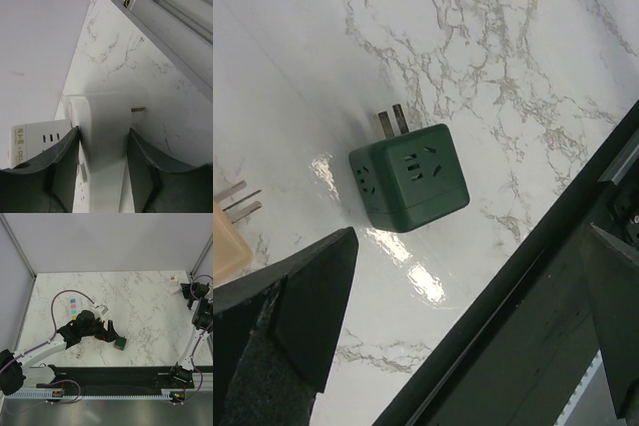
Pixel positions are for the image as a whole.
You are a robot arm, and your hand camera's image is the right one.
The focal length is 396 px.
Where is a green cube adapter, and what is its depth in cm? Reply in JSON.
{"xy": [410, 175], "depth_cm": 23.7}
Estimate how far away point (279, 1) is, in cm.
25.3
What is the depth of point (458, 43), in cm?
32.7
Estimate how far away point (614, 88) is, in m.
0.435
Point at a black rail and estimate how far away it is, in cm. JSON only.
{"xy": [546, 276], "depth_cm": 36.9}
